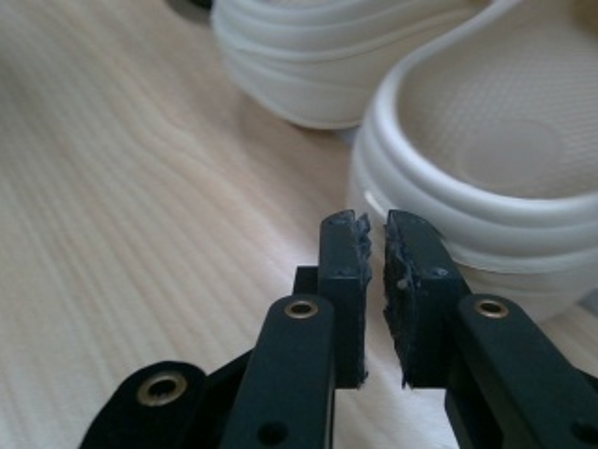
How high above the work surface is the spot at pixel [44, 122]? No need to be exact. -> Approx. 0 cm
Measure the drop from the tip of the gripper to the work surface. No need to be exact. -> Approx. 4 cm
